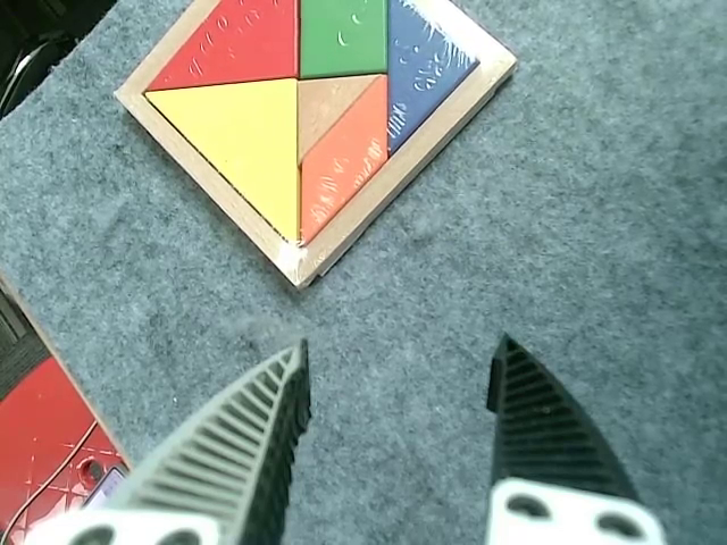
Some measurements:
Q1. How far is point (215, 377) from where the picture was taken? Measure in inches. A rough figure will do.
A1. Somewhere near 9 in.

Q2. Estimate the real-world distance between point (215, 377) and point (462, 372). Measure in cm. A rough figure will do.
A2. Around 11 cm.

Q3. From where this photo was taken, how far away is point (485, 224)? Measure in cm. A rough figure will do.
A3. Estimated at 21 cm.

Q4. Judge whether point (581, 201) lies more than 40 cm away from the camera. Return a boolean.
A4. False

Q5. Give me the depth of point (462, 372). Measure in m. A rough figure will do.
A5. 0.21 m, roughly.

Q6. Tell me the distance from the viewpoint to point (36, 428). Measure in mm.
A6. About 649 mm.

